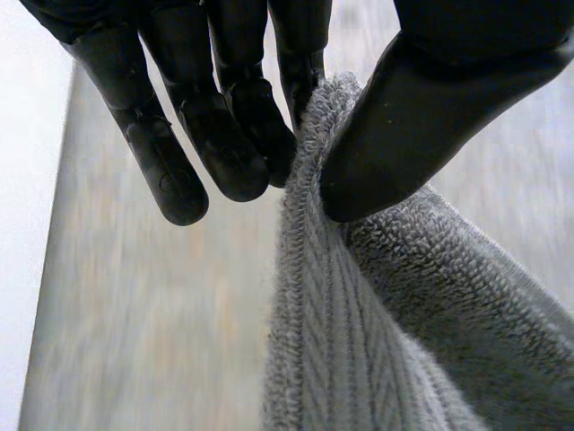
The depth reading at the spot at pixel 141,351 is 49 centimetres.
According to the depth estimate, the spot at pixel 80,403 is 46 centimetres from the camera.
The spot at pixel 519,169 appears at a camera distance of 63 centimetres.
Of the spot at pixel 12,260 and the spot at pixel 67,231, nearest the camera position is the spot at pixel 12,260.
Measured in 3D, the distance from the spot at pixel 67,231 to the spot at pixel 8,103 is 20 centimetres.
